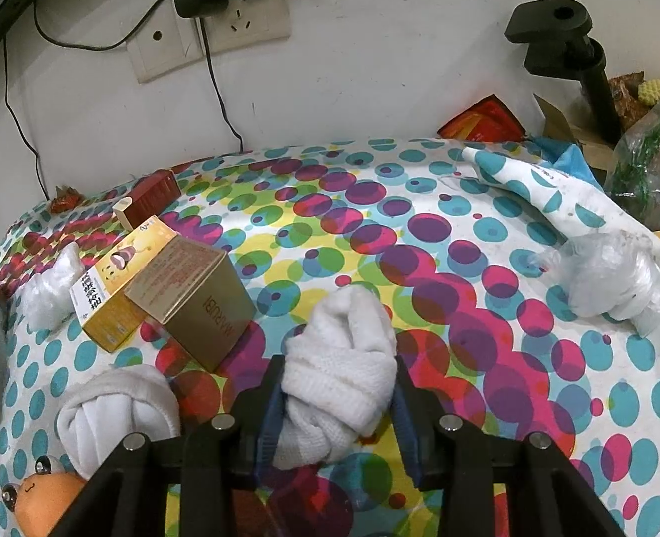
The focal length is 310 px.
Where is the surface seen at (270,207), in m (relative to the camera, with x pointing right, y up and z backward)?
(-0.045, 0.046, -0.226)

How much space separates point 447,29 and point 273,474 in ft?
1.11

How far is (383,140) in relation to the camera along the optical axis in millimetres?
281

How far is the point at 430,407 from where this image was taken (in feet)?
0.28

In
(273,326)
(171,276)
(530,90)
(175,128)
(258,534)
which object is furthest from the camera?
(175,128)

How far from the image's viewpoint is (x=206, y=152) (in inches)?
12.17

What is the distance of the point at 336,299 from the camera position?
11.8 cm

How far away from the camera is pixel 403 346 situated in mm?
135

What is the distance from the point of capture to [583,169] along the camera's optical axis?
0.19m

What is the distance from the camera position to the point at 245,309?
14.8 centimetres

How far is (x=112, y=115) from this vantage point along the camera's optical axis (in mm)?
263

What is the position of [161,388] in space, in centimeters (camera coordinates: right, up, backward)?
(-7.4, -5.1, -11.2)

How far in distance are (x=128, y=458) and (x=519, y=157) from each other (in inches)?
12.81

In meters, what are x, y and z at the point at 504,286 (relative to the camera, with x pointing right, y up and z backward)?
(0.095, -0.009, -0.148)

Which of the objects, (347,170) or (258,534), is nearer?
(258,534)

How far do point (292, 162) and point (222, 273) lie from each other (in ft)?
0.58

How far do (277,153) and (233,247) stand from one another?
134mm

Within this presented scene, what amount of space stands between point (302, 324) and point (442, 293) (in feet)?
0.24

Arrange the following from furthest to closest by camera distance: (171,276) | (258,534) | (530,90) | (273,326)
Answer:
(530,90), (273,326), (171,276), (258,534)

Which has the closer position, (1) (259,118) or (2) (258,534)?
(2) (258,534)

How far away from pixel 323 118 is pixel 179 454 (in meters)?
0.29

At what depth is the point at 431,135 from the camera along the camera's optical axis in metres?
0.28

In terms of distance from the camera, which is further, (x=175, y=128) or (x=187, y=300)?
(x=175, y=128)
